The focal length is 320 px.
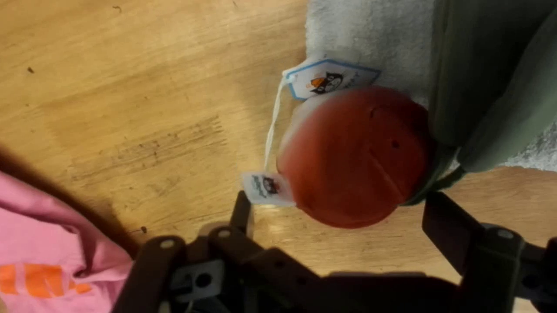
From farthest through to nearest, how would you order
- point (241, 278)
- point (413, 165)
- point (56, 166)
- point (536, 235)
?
1. point (56, 166)
2. point (536, 235)
3. point (413, 165)
4. point (241, 278)

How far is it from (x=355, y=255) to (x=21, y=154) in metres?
0.278

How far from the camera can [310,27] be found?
0.582ft

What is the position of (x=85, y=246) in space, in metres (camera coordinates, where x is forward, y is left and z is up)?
(0.241, 0.147, -0.066)

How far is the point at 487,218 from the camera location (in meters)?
0.216

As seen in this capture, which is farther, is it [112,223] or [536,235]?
[112,223]

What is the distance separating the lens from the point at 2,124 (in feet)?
0.816

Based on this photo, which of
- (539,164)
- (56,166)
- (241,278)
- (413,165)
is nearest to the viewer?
(241,278)

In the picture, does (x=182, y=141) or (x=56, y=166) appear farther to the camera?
(x=56, y=166)

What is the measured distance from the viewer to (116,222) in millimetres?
270

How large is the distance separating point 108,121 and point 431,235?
22.4 centimetres

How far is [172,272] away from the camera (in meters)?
0.098

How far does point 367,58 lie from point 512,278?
124 mm

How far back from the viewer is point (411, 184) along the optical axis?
12.9cm

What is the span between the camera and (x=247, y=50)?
19.9cm

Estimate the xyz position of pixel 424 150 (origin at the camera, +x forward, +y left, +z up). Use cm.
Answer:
(12.9, -5.8, 0.3)

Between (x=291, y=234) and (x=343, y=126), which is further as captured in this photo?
(x=291, y=234)

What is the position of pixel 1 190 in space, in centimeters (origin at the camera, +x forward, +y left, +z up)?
(24.0, 20.9, -2.4)

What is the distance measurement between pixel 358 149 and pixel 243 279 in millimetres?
68

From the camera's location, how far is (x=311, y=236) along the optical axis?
0.246m

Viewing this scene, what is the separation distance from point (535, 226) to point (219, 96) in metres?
0.228

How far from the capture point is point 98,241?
0.814 feet

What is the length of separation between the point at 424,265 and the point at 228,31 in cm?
21.6
